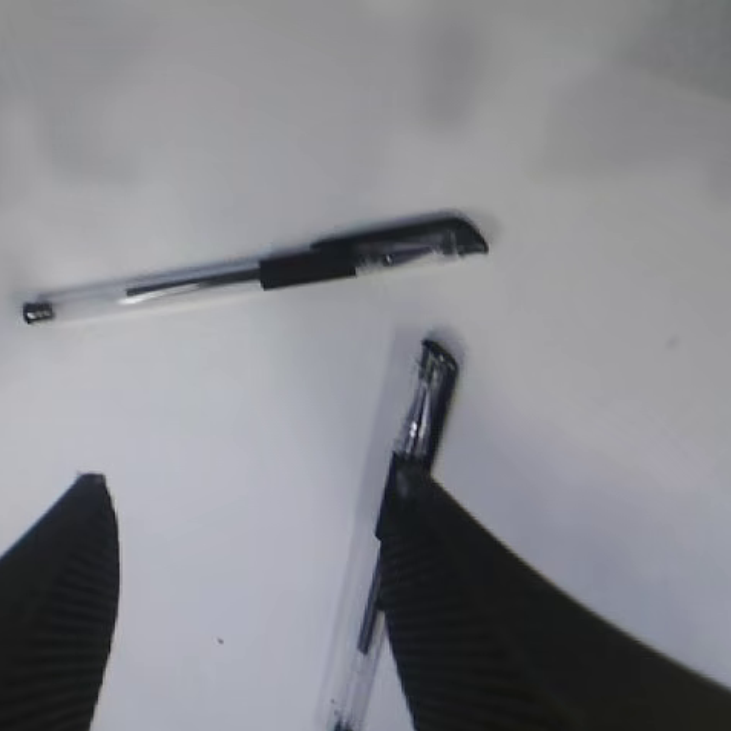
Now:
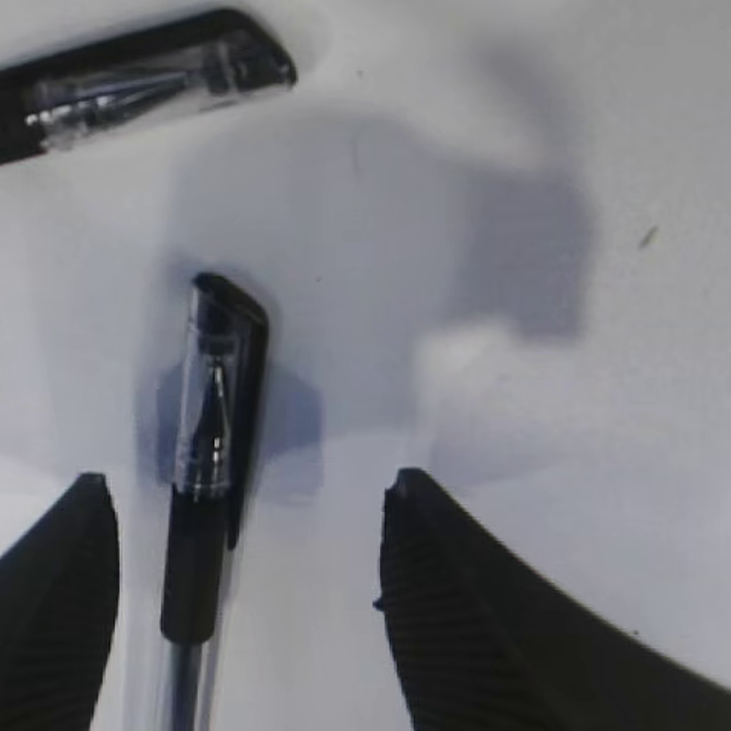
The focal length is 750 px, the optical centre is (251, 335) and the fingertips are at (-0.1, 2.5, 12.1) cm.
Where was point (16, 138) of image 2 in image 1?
[345, 269]
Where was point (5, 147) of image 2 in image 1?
[340, 272]
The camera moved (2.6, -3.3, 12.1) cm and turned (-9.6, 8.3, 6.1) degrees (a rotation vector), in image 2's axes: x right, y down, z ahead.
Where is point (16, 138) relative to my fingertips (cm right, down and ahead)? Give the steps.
In image 1: (345, 269)
Lens distortion: small
Corrected for the turn = (345, 269) rotated by (9.6, -8.3, -6.1) degrees = (222, 136)
Parallax in x = 222 − 16 = 206 px
Pixels from centre = 222 − 251 = -29 px
Depth = (focal length × move right − pixels from centre × move ahead) / parallax = (750 × 2.6 − (-29) × 12.1) / 206 = (1950 − (-350.9)) / 206 = 2300.9 / 206 = 11.2 cm
Right of the camera = (x − centre x) × depth / focal length = (16 − 251) × 11.2 / 750 = -3.5 cm
Down from the camera = (y − centre y) × depth / focal length = (138 − 335) × 11.2 / 750 = -2.9 cm
From the fingertips = (right, down, depth) − fingertips = (-3.5, -2.9, 11.2) − (-0.1, 2.5, 12.1) = (-3.4, -5.4, -0.9) cm
Between the fingers? no
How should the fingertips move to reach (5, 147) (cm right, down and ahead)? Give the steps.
In image 1: (340, 272)
Lens distortion: small
Corrected for the turn = (340, 272) rotated by (9.6, -8.3, -6.1) degrees = (218, 140)
Parallax in x = 218 − 5 = 213 px
Pixels from centre = 218 − 251 = -33 px
Depth = (focal length × move right − pixels from centre × move ahead) / parallax = (750 × 2.6 − (-33) × 12.1) / 213 = (1950 − (-399.3)) / 213 = 2349.3 / 213 = 11.0 cm
Right of the camera = (x − centre x) × depth / focal length = (5 − 251) × 11.0 / 750 = -3.6 cm
Down from the camera = (y − centre y) × depth / focal length = (147 − 335) × 11.0 / 750 = -2.8 cm
From the fingertips = (right, down, depth) − fingertips = (-3.6, -2.8, 11.0) − (-0.1, 2.5, 12.1) = (-3.5, -5.3, -1.1) cm
Between the fingers? no
